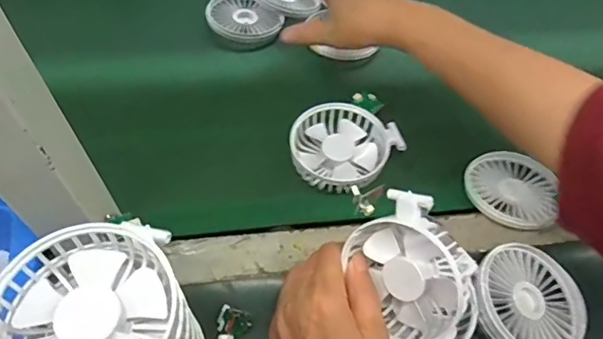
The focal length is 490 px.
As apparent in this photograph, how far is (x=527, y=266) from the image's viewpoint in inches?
15.68

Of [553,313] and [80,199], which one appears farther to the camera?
[553,313]

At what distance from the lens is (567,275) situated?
1.294 feet

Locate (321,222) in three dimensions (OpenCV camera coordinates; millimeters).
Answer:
(17, 47, 433)

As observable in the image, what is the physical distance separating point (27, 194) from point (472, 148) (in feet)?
1.33

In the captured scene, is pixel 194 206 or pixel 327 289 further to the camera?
pixel 194 206

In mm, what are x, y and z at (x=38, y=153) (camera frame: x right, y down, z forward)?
(-131, -8, 244)

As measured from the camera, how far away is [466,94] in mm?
393

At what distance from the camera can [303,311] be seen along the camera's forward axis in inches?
13.15

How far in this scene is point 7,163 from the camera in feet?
0.81

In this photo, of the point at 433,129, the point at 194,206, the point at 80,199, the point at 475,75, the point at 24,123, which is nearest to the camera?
the point at 24,123

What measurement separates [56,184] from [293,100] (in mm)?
315

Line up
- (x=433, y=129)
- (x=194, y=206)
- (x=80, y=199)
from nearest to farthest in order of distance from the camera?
(x=80, y=199) < (x=194, y=206) < (x=433, y=129)

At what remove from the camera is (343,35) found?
0.43 meters

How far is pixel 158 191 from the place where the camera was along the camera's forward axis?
1.480 ft

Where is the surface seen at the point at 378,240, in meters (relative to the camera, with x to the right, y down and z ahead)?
(0.056, 0.051, 0.354)

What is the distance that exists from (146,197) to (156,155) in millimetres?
57

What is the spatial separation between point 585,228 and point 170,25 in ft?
1.95

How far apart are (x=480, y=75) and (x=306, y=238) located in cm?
19.2

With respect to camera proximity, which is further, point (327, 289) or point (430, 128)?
point (430, 128)

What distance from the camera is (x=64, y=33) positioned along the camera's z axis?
2.191ft

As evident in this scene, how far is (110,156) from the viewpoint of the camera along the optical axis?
1.535 feet

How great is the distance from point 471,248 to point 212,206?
0.756 ft
